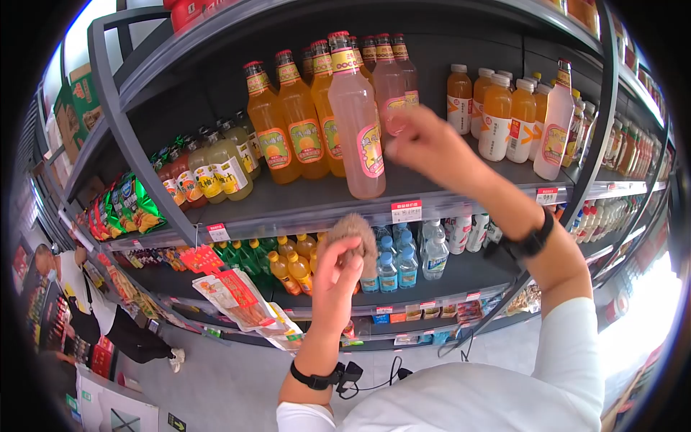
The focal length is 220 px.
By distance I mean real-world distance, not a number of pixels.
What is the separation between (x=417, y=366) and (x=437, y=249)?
1048 mm

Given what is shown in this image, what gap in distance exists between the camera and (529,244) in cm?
21.4

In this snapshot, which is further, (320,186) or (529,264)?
(320,186)

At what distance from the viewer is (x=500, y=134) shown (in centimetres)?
33.0

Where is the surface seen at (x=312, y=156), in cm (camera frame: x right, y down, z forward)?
(-6.9, -12.9, 40.1)

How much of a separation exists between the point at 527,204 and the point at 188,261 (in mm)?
636

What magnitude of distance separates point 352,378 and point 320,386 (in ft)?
0.186

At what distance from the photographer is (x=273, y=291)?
74.9cm

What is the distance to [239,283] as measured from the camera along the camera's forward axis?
495 mm

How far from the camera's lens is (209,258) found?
16.85 inches

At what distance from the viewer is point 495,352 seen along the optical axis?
3.386 feet

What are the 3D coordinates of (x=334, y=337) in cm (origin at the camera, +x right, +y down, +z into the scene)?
(-2.0, 15.4, 27.6)

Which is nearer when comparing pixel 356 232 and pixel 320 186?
pixel 356 232

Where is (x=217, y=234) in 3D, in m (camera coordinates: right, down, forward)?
(-0.274, 0.021, 0.402)

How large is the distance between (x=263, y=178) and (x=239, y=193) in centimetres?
7.4

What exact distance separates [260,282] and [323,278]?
26.36 inches

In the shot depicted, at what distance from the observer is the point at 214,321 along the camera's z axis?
3.551ft

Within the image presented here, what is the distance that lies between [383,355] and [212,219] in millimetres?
1236

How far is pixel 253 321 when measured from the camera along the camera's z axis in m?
0.557

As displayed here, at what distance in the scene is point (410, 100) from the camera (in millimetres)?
414
